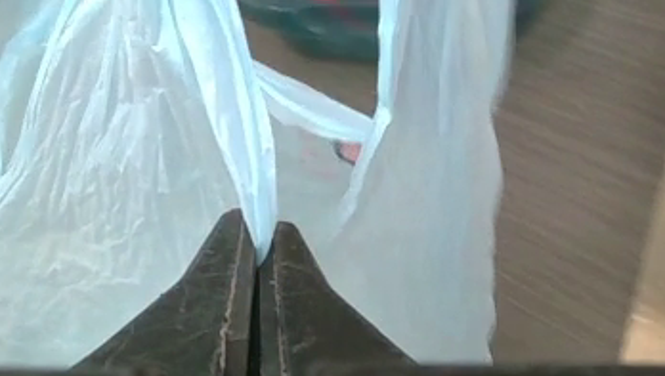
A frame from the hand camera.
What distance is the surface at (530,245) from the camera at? About 49.4 cm
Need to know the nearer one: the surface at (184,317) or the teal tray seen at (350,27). The surface at (184,317)
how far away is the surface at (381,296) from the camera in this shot About 16.9 cm
